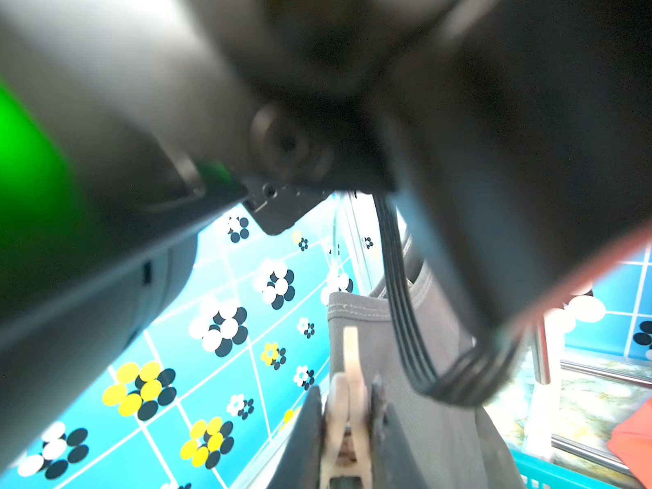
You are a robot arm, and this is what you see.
(1) is the beige clothespin at (346, 415) further away than 180 mm from cam
Answer in JSON.
Solution: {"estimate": false}
(2) Which one's nearer, the point at (278, 443) or the point at (125, 406)? Answer in JSON.
Solution: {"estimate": "point at (125, 406)"}
(3) Quick one: depth of the point at (498, 415)? Give it in mm. Answer in JSON.
Solution: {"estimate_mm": 462}
(4) Report the depth value at the point at (343, 247). Give it in mm. Answer in JSON.
Solution: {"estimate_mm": 845}
(5) Camera-to-point at (589, 444) range? Give it in mm. Answer in JSON.
Solution: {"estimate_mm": 385}
